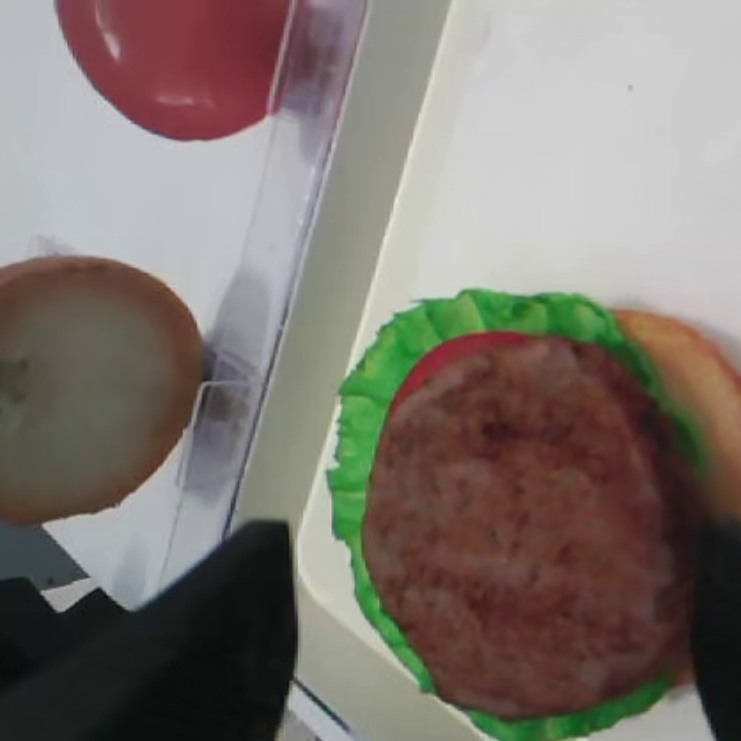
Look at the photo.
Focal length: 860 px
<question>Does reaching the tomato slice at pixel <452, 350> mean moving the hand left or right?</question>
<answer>left</answer>
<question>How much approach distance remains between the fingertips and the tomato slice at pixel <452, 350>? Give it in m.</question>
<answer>~0.106 meters</answer>
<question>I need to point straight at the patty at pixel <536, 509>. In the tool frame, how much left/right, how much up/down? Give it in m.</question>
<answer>right by 0.010 meters, down by 0.032 meters</answer>
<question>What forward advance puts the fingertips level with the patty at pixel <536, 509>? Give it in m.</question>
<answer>~0.077 meters</answer>
